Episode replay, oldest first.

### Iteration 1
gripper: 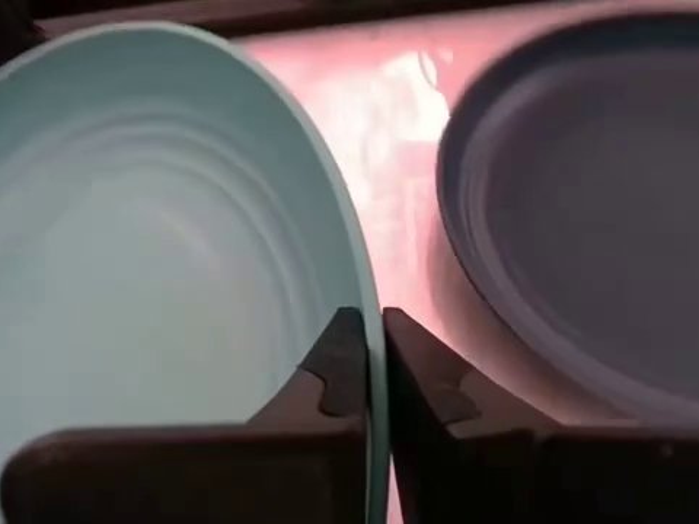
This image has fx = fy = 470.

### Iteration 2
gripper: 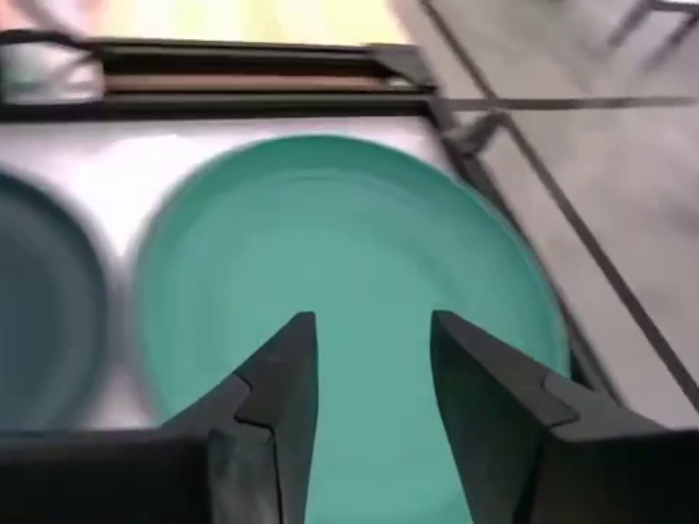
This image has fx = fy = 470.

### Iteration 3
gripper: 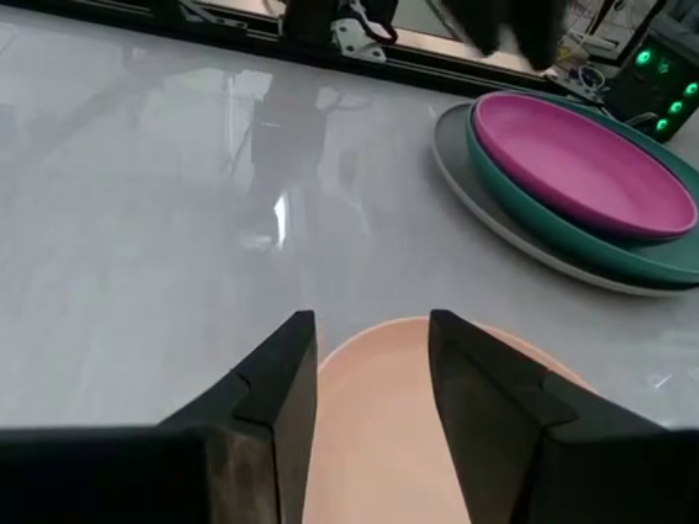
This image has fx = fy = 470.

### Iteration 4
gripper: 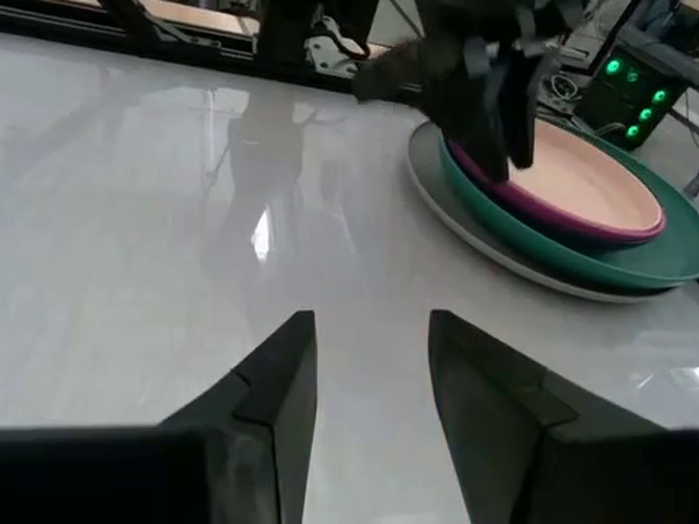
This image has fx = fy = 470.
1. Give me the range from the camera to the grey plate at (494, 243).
36.4 cm.
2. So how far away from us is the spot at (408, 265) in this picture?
34.2 cm.
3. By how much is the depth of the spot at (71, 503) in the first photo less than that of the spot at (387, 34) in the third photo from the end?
43.3 cm.
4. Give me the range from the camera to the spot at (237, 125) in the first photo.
13.6 cm.
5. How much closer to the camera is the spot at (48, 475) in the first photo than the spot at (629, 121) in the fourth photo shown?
301.1 cm.
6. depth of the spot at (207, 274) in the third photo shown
27.3 cm.
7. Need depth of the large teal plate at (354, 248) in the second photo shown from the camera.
31.4 cm.
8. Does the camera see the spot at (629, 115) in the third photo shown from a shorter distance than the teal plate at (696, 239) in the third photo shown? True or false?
False.
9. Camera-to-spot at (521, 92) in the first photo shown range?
22.6 cm.
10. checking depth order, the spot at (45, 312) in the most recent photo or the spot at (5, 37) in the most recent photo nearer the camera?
The spot at (45, 312) in the most recent photo.
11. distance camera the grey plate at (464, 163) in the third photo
40.6 cm.
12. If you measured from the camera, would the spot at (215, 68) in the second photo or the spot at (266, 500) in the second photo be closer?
The spot at (266, 500) in the second photo.
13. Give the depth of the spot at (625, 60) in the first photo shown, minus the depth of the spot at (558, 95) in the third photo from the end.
-197.5 cm.
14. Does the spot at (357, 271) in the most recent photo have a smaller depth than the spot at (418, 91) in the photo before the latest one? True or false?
True.
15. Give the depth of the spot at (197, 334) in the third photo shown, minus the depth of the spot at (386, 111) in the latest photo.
-27.2 cm.
